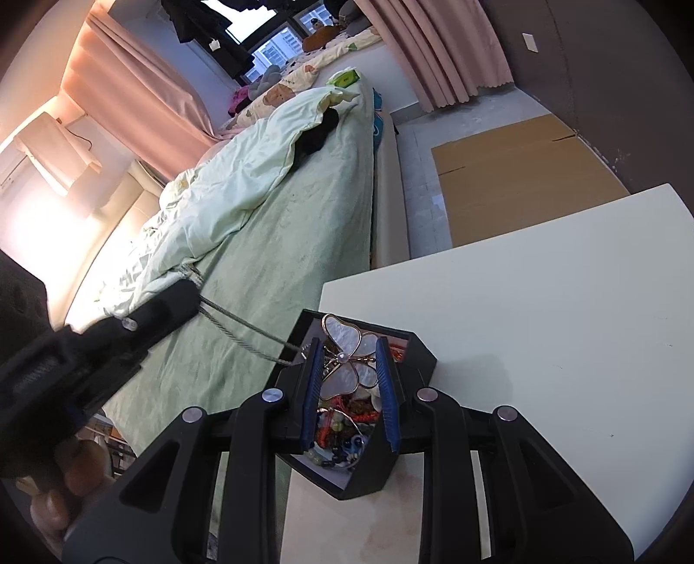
I'd like to know which is nearer the camera: the point at column 169, row 388 or the point at column 176, row 291. point at column 176, row 291
Would you say the point at column 314, row 371 is behind the point at column 125, row 291, depth-wise, from the camera's view? Answer yes or no. No
depth from camera for the point at column 454, row 195
[metres] Roughly is fine. Number only. 0.92
Depth estimate for the point at column 379, row 66, please. [metres] Roughly is fine. Number only. 1.18
From the camera, how far is the point at column 264, row 123? [metres] Roughly is fine. Number only. 1.01
How much distance lies between the point at column 125, row 291 and the point at column 314, row 371, point to point? [metres] Roughly is fine. Number only. 1.31
